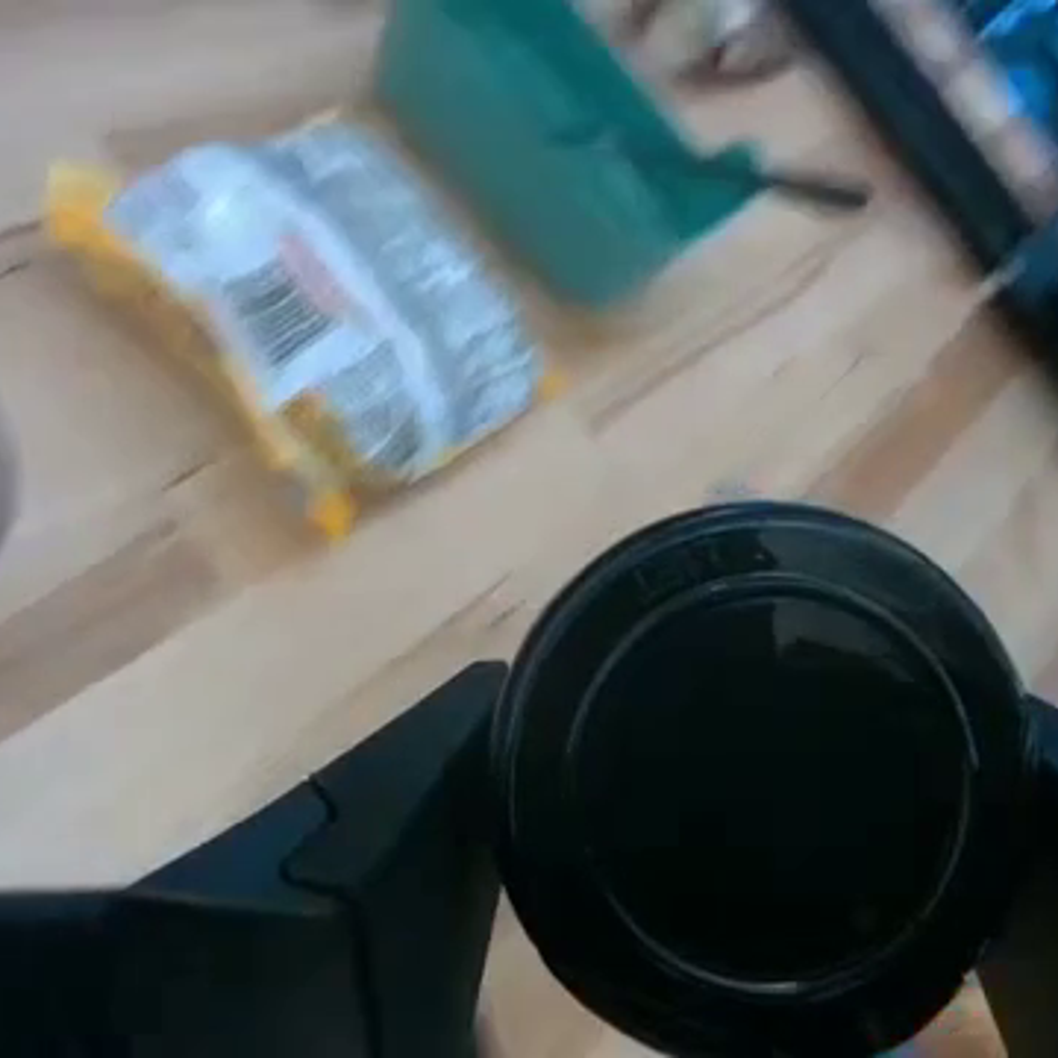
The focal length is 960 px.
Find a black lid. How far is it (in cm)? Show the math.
Position in the image: (765, 762)
Endpoints: (495, 778), (1030, 778)
Size in the image = 1030 − 495 = 535 px
Actual size ≈ 4.5 cm
Depth = focal length × actual size ÷ size in the image = 960 × 4.5 ÷ 535 = 8.1 cm
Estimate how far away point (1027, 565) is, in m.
0.497
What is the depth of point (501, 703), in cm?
9.0
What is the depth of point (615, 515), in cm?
36.9
